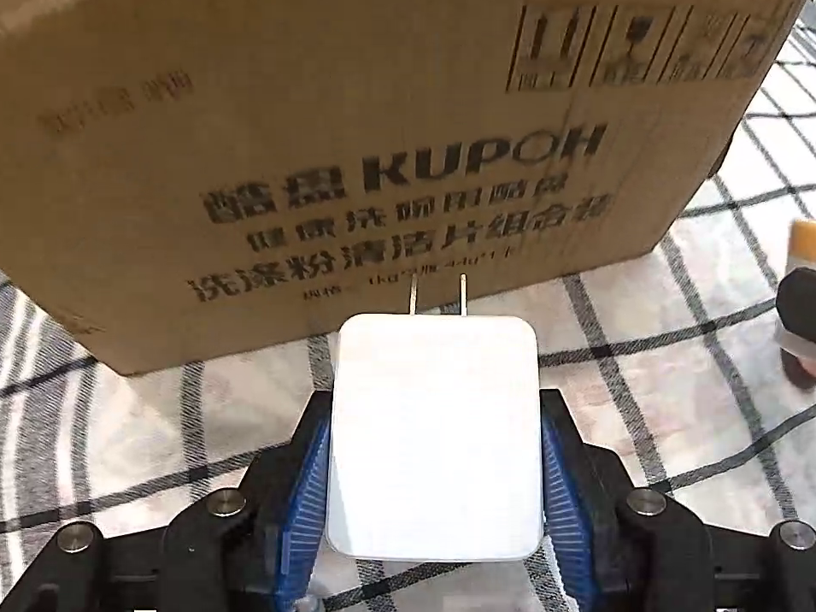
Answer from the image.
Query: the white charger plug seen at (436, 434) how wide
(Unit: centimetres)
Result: 4.3cm
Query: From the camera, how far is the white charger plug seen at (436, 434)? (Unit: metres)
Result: 0.102m
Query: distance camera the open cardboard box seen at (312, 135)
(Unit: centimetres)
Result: 10.4cm
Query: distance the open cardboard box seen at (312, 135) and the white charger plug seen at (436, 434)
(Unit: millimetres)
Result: 66mm
